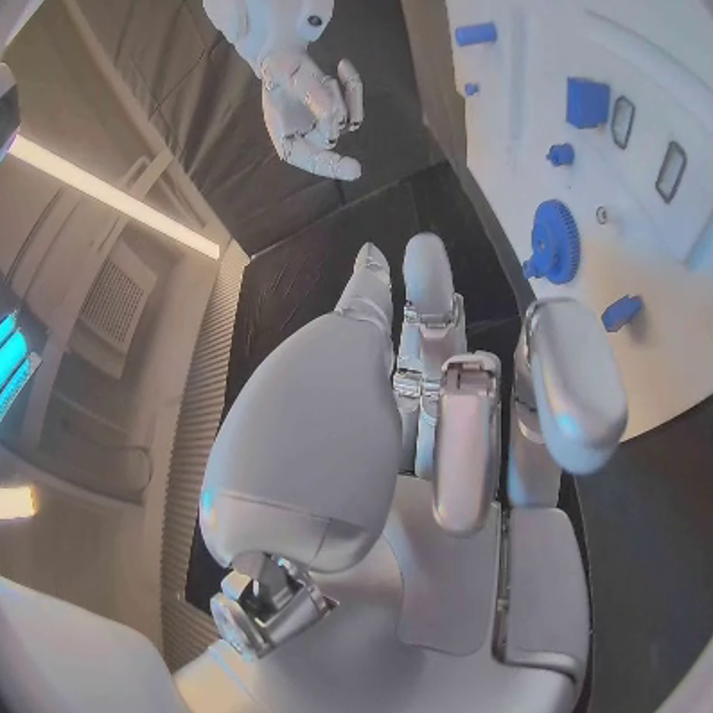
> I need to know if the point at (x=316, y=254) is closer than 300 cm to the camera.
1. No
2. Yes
2
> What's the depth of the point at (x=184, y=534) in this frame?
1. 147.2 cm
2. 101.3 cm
2
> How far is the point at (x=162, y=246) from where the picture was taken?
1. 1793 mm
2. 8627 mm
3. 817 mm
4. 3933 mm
1
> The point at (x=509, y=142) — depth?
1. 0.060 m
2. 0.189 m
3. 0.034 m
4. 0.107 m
2
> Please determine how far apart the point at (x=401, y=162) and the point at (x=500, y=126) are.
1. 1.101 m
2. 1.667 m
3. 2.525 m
1
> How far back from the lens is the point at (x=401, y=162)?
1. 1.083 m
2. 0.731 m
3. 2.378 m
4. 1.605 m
1
